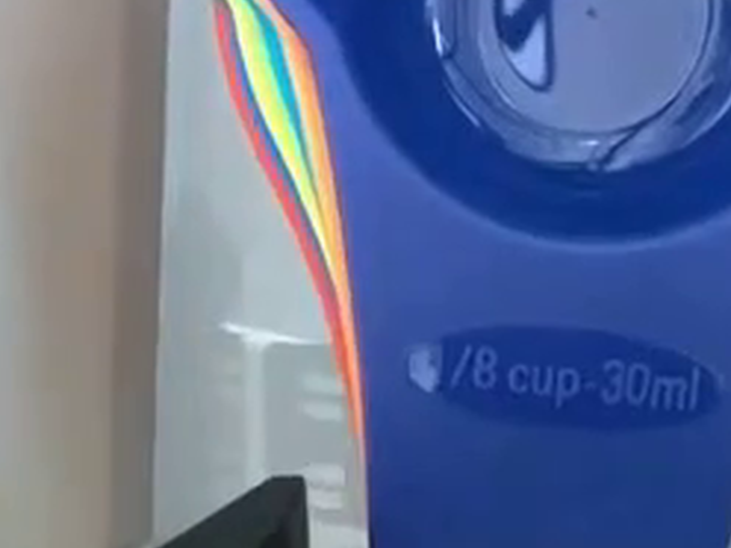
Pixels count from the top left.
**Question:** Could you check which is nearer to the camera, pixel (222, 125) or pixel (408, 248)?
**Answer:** pixel (408, 248)

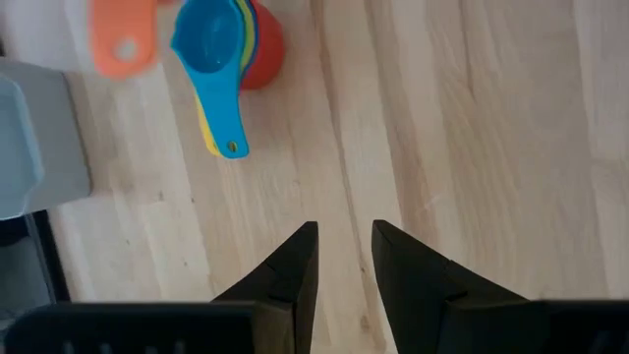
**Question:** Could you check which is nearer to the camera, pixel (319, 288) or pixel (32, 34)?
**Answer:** pixel (319, 288)

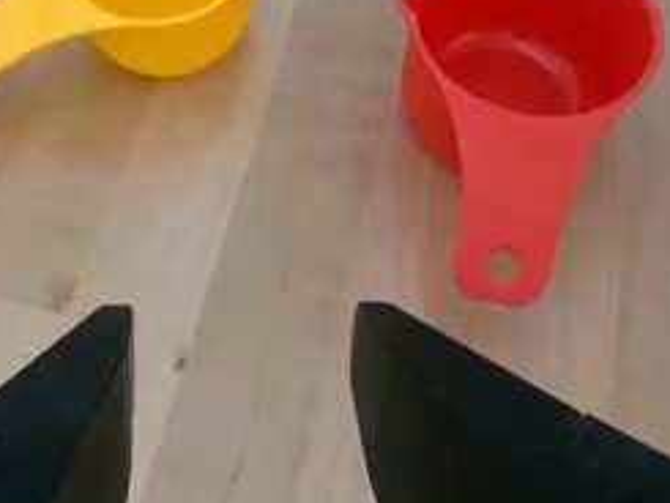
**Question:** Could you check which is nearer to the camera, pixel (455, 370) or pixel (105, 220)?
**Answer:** pixel (455, 370)

